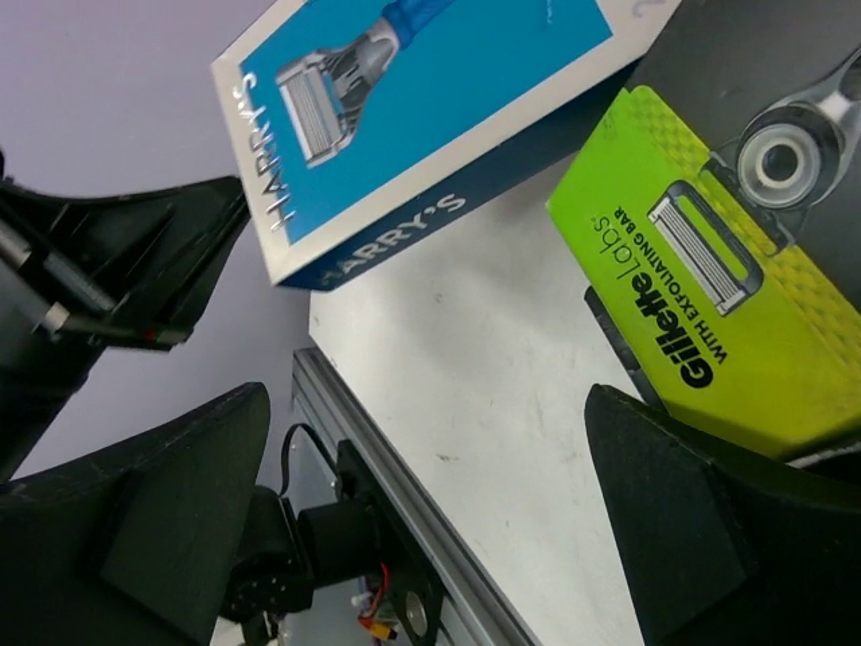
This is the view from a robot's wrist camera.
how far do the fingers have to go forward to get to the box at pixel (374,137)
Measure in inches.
Around 3.6in forward.

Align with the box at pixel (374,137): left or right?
Left, judging by the image.

